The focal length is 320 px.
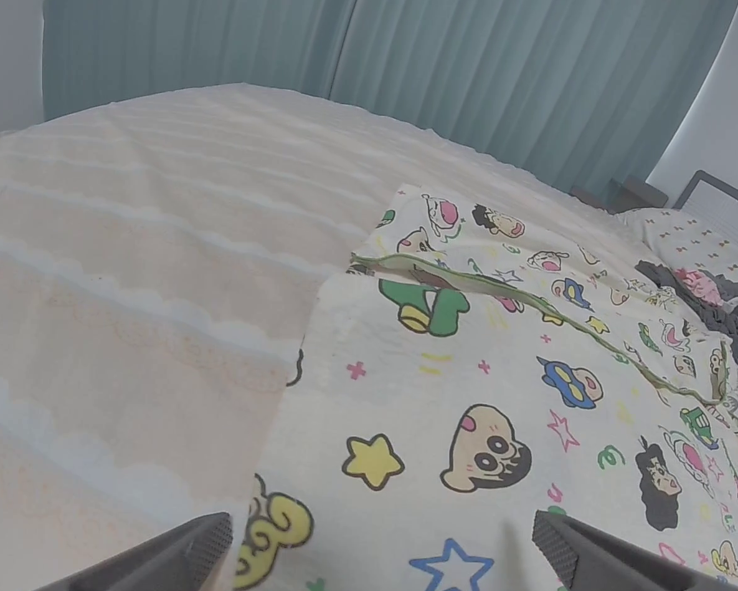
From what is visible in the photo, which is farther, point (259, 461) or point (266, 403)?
point (266, 403)

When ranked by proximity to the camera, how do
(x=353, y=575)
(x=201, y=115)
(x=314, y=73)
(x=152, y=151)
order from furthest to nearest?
(x=314, y=73), (x=201, y=115), (x=152, y=151), (x=353, y=575)

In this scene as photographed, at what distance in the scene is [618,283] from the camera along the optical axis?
1.168 ft

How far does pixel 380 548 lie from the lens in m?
0.081

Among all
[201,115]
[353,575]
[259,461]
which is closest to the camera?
[353,575]

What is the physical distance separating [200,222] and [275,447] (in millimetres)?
180

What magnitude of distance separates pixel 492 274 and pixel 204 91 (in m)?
0.957

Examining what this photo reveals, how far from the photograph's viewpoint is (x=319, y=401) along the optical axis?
0.119 m

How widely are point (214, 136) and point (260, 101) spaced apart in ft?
1.436

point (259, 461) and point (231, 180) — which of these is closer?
point (259, 461)

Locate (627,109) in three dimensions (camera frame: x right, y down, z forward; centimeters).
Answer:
(127.9, -101.5, 128.1)

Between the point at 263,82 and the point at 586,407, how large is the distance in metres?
1.669

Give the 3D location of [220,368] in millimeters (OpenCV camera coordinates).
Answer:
(-62, 29, 126)

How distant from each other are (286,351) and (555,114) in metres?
1.757

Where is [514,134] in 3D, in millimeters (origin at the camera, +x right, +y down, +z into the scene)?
(675, -791, 1420)

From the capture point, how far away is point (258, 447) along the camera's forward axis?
0.338ft

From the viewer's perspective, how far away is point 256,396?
12.0 cm

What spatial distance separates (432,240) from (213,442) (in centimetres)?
24.8

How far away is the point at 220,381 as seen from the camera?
12.1 centimetres

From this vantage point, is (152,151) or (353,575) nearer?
(353,575)

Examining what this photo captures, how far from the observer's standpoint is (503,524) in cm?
9.5

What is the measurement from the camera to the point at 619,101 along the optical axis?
1.266 metres

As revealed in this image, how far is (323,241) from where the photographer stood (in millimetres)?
242
